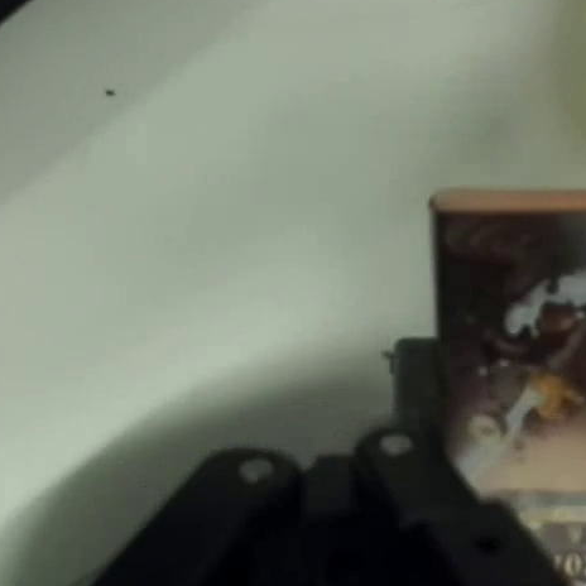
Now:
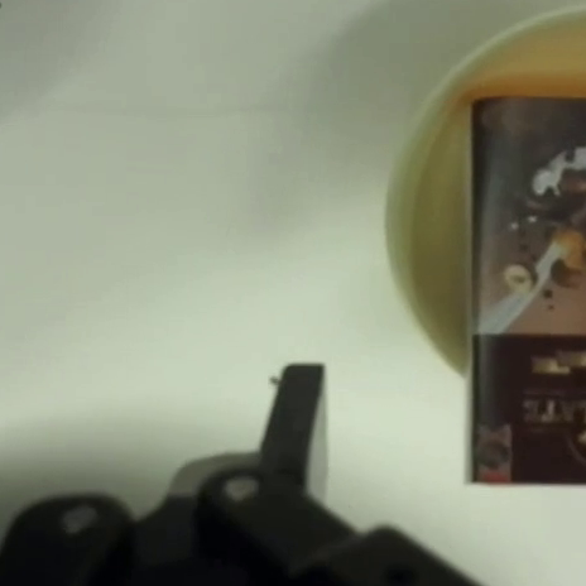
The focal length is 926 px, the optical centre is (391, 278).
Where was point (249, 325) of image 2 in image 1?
hidden
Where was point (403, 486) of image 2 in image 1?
out of view
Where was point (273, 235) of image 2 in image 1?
[485, 137]
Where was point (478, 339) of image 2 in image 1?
moved
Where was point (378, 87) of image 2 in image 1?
out of view
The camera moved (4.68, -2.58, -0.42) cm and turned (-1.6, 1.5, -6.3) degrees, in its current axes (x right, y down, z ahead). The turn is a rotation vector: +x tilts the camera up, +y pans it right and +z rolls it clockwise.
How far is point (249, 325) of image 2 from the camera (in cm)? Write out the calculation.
Same point in image 1: hidden, so can't triangulate
Depth ≈ 22.1 cm
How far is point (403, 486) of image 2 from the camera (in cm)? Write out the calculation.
Same point in image 1: out of view, so can't triangulate
Depth ≈ 23.6 cm
